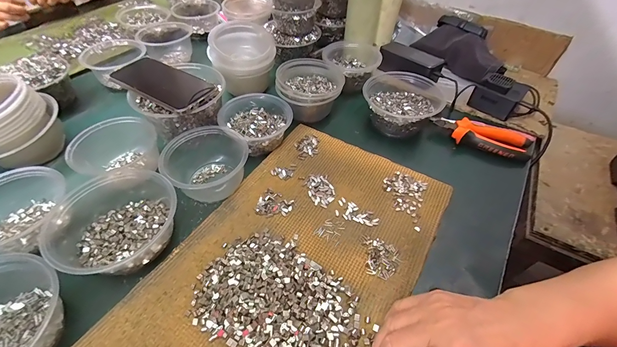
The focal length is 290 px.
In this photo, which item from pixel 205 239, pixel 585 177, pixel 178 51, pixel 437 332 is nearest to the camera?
pixel 437 332

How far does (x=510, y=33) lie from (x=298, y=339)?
2.377 ft

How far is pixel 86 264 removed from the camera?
32.7 cm

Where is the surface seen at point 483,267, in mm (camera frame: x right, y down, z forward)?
(214, 114, 358)

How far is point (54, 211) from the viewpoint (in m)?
0.380

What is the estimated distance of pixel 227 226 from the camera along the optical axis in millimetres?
386

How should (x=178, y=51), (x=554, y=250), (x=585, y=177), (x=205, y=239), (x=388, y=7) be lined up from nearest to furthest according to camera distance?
1. (x=205, y=239)
2. (x=554, y=250)
3. (x=585, y=177)
4. (x=388, y=7)
5. (x=178, y=51)

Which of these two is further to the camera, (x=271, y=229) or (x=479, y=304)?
(x=271, y=229)

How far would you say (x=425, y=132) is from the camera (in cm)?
52.1

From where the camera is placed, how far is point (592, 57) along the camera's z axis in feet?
1.851

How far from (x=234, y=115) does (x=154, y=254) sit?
0.844 feet

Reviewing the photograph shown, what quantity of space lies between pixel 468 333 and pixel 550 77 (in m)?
0.649

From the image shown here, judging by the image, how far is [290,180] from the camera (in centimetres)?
43.7

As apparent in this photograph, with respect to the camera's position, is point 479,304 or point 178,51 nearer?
point 479,304

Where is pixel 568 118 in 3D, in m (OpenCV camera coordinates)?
(0.573, -0.120, 0.645)

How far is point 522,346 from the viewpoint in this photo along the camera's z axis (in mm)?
221

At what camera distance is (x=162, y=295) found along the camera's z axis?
32.6cm

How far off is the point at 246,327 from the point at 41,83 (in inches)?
20.95

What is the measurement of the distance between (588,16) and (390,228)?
0.535m

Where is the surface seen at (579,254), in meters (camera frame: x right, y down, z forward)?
(0.367, 0.109, 0.398)

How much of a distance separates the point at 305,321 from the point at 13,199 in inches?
16.42

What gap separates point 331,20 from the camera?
0.685 m

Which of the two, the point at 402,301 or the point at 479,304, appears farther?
the point at 402,301
